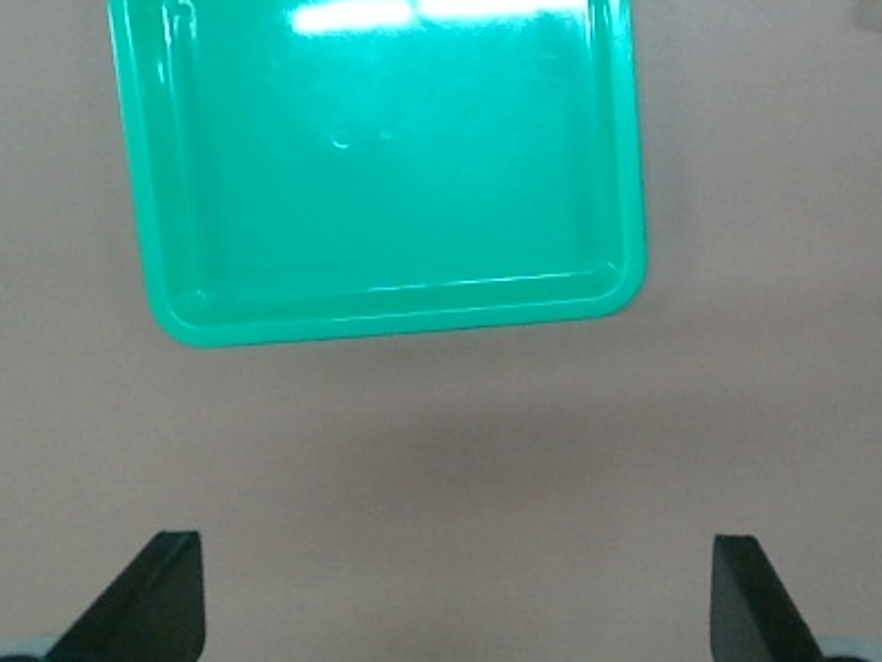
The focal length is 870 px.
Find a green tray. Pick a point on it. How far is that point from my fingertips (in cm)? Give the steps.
Where the fingertips would meet: pixel (460, 554), depth ≈ 16.4 cm
Green tray: pixel (381, 112), depth ≈ 58.3 cm
Ahead = object depth - fingertip depth = 58.3 - 16.4 = 41.9 cm
Right of the fingertips ≈ -7.9 cm
Down from the fingertips ≈ -14.0 cm
Total distance = √(ahead² + right² + down²) = √(41.9² + (-7.9)² + (-14.0)²) = 44.9 cm
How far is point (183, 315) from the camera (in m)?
0.579
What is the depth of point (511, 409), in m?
0.610
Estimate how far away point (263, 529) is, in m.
0.624
